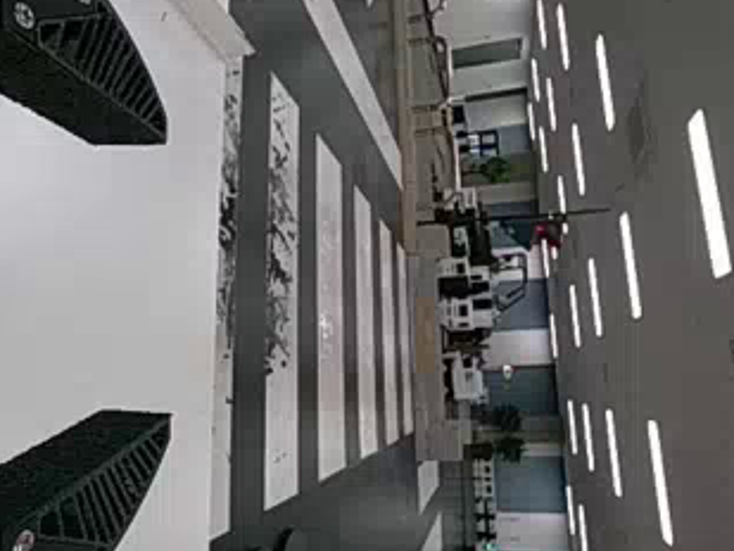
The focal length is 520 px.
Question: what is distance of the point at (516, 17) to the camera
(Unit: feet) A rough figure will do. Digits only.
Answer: 40

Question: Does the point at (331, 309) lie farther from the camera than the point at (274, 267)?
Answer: Yes

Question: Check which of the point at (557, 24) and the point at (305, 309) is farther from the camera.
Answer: point at (557, 24)

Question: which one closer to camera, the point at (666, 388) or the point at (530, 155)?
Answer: point at (666, 388)

